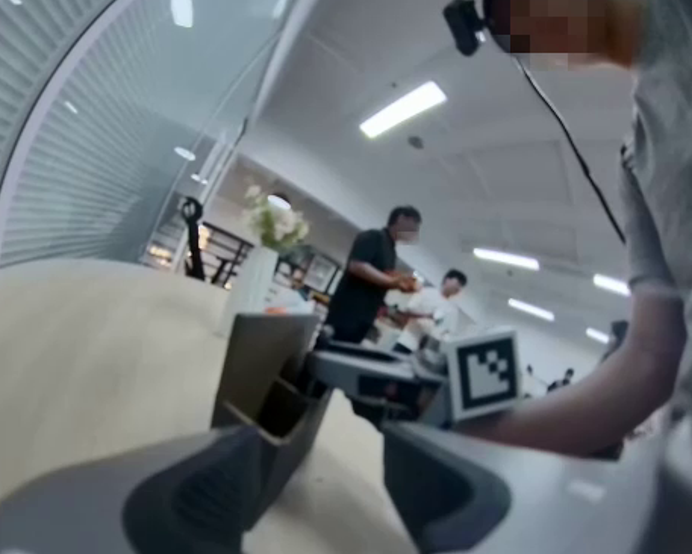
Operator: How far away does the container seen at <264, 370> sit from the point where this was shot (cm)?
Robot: Depth: 17.4 cm.
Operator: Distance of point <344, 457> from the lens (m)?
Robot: I'd estimate 0.250 m.
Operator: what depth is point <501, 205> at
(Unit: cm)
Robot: 359.2 cm from the camera.
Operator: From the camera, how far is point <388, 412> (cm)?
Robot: Depth: 20.0 cm.
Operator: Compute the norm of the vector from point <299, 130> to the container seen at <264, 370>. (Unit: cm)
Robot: They're about 404.6 cm apart.
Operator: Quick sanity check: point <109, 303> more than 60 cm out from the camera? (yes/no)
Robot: no
